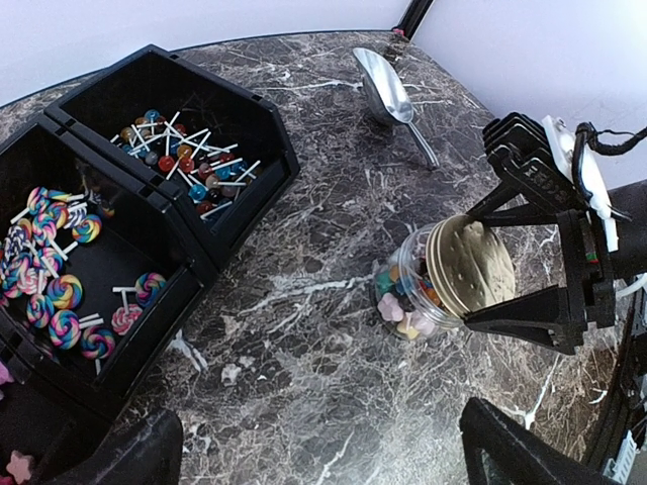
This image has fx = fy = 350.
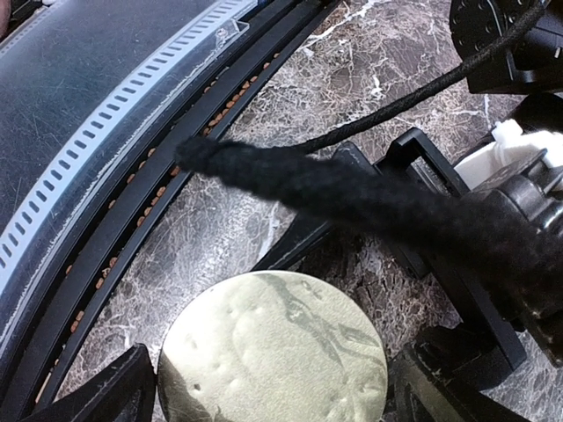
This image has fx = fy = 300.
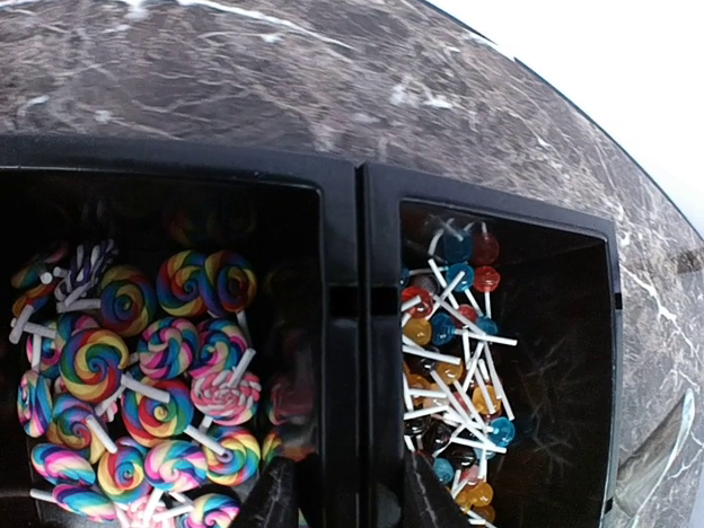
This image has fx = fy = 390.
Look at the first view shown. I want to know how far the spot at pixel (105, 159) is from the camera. about 18.8 centimeters
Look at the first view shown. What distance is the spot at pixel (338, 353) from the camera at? about 25.6 centimeters
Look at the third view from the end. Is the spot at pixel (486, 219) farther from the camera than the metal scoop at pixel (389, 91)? no
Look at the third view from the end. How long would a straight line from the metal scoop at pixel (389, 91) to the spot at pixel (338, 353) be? about 30.0 centimeters
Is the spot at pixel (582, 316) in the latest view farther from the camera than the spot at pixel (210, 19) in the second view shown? no
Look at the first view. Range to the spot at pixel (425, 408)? about 25.2 centimeters
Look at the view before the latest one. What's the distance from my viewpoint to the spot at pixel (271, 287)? about 10.3 centimeters
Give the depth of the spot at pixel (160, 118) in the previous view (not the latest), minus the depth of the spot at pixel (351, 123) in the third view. 3.3 centimeters
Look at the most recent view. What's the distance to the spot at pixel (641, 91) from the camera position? about 27.4 centimeters
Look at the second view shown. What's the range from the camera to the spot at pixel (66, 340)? about 15.8 centimeters
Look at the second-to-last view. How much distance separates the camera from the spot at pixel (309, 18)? about 27.9 centimeters
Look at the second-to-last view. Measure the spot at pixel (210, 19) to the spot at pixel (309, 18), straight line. about 10.7 centimeters
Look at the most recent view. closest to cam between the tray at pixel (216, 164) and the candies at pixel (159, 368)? the tray
